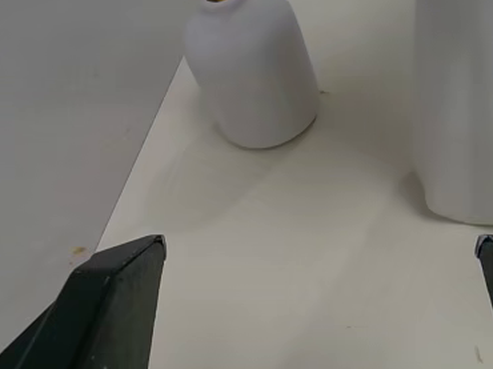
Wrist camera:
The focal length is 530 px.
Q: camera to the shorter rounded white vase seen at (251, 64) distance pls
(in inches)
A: around 12.3 inches
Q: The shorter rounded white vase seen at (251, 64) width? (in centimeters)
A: around 7.3 centimeters
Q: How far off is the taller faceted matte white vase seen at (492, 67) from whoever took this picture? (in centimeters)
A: around 21.0 centimeters
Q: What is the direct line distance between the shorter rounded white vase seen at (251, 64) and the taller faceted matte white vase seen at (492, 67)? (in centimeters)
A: around 14.7 centimeters
